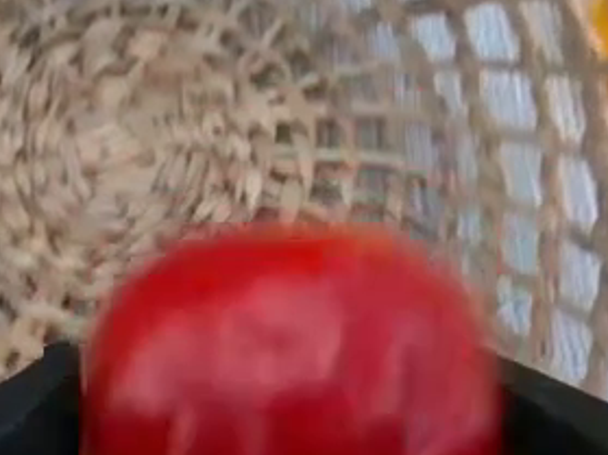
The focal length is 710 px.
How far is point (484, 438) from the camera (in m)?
0.087
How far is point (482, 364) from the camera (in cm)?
9.0
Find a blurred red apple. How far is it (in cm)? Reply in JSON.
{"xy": [282, 425], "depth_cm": 8.2}
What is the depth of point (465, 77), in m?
0.257
